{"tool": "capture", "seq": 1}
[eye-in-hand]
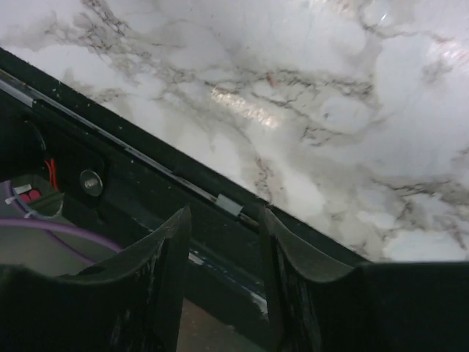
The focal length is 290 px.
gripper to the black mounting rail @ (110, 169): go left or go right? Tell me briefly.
Left for the black mounting rail @ (110, 169).

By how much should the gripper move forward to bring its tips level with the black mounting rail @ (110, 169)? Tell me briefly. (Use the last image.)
0.122 m forward.

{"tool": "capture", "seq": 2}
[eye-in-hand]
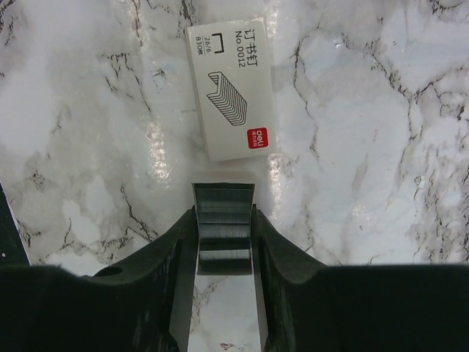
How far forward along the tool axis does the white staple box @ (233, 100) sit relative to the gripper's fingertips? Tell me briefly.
Approximately 0.018 m.

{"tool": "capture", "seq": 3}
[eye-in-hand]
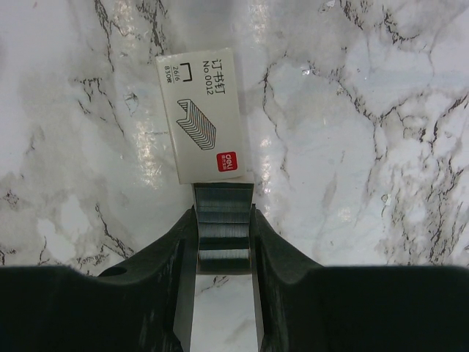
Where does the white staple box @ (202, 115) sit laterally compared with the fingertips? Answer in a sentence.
My estimate is 0.008 m left.

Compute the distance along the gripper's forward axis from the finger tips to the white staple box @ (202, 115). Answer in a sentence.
It's 0.015 m.

